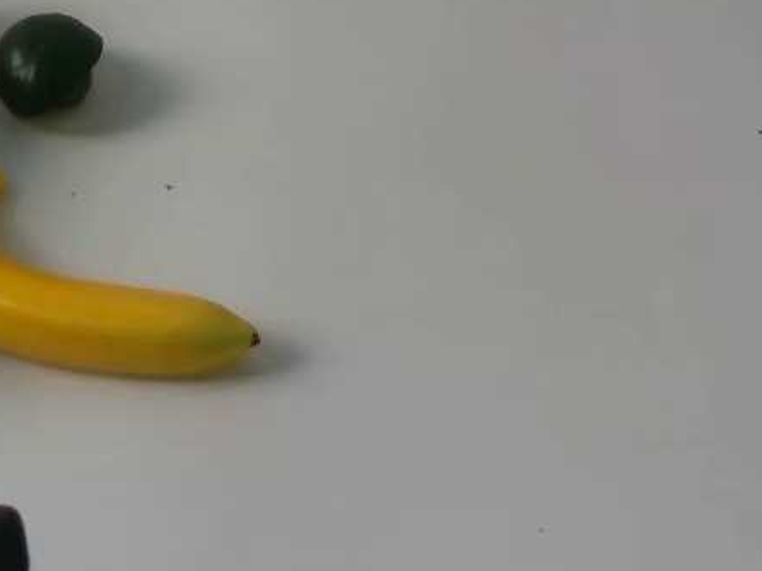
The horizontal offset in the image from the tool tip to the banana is 15.1 cm to the left.
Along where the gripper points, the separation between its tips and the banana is 30.5 cm.
